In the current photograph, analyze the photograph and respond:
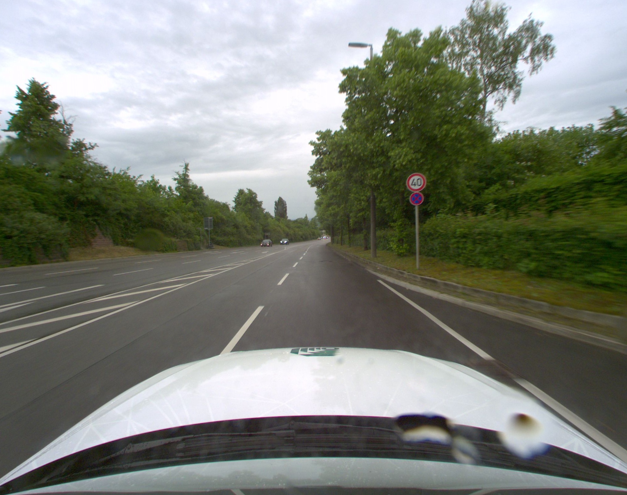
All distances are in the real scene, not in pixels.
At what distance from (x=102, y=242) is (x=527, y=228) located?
28.5m

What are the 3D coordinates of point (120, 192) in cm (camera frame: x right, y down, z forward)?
(-1768, -501, 2687)

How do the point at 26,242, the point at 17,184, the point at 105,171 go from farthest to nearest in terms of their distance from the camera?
the point at 105,171 → the point at 17,184 → the point at 26,242

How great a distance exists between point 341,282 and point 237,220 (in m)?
46.3

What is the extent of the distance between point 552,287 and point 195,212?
4217cm

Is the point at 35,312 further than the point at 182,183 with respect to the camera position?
No

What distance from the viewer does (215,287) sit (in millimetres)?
9289

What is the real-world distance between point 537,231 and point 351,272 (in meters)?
7.56

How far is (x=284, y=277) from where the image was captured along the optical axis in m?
11.3

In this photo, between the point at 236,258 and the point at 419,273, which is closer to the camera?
the point at 419,273

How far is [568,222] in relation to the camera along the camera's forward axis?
18.1ft

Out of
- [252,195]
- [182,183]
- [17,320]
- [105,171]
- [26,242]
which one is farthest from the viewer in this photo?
[252,195]

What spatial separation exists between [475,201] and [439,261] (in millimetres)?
6270

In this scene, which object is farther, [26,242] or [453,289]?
[26,242]

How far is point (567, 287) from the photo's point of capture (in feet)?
17.2

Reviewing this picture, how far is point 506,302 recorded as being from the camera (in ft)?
18.8

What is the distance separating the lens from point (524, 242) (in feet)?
20.7

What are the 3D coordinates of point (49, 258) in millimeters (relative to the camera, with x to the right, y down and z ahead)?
(-15508, 601, 17392)

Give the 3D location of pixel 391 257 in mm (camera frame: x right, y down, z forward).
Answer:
(3644, 437, 13999)

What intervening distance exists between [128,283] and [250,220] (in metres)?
54.7

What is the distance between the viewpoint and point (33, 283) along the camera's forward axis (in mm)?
10925

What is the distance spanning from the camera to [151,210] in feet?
100

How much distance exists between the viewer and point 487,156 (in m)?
15.5
